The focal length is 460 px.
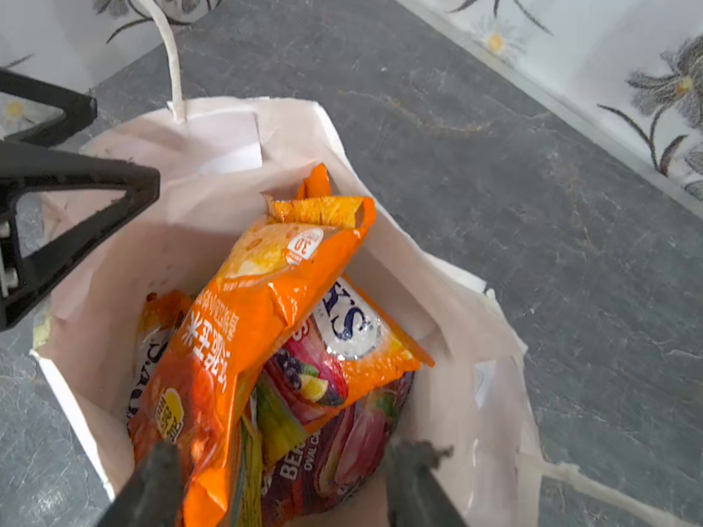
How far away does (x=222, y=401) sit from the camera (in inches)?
7.68

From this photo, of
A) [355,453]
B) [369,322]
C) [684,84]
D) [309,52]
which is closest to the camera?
[369,322]

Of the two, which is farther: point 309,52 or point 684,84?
point 309,52

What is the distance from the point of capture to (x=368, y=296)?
26.7cm

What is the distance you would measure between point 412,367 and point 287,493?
0.12 meters

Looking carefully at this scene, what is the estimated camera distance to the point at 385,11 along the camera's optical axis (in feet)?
1.96

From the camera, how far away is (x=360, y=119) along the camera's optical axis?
53.4cm

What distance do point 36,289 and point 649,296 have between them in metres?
0.51

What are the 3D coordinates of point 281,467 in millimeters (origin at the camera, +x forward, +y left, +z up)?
(297, 46, -115)

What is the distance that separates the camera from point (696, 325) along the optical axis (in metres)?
0.49

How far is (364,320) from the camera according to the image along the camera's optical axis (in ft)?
0.85

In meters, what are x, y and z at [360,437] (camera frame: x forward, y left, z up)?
(0.321, -0.002, -0.103)

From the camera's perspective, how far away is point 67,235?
172 millimetres

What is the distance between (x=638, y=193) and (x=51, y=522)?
62.0 centimetres

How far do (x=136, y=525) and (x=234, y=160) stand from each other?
202mm

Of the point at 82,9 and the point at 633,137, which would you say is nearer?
the point at 82,9

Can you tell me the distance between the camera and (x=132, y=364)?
12.31 inches

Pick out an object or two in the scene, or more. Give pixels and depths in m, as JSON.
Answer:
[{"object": "orange packet", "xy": [243, 320], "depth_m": 0.205}]
